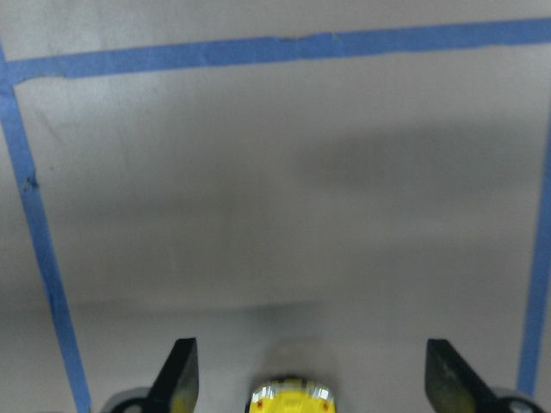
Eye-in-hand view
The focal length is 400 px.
How far apart sideways are the gripper tips and the yellow beetle car @ (284, 395), and in what direction (cm)? No need to be exact.
Answer:
1cm to the left
Report the distance the yellow beetle car @ (284, 395) lies ahead of the fingertips along the gripper's heading. Measure in cm. No need to be exact.
Answer:
5cm
Hand frame: the yellow beetle car @ (284, 395)'s up/down offset from the tool axis (cm)? No need to be exact.
Answer:
5cm down
